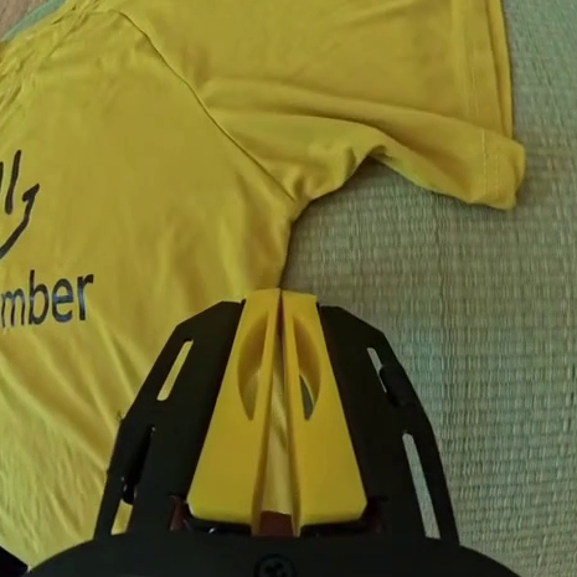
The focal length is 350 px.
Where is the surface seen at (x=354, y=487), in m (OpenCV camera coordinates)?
(0.013, 0.039, 0.062)

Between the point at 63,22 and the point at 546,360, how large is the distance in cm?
62.9

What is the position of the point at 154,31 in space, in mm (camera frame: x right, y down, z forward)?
(-131, -258, 279)

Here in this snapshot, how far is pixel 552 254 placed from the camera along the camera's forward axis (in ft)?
0.593

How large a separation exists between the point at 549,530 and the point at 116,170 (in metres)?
0.435

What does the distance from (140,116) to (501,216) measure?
11.65 inches

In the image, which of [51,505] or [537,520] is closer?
[537,520]

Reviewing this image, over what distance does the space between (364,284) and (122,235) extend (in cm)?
19.4

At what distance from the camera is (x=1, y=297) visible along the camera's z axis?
1.019ft

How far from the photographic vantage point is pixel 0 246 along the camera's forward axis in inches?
12.57

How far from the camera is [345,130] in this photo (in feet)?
0.700

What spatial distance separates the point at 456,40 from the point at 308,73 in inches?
4.50

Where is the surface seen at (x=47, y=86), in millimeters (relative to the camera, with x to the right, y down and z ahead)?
(-291, -251, 324)

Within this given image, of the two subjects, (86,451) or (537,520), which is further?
(86,451)

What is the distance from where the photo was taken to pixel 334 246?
221 millimetres

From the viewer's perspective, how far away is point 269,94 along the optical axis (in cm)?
23.7

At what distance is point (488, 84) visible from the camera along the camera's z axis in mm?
194

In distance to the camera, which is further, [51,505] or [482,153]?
[51,505]

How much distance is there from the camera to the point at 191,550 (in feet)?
0.146

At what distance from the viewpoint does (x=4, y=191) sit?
329mm
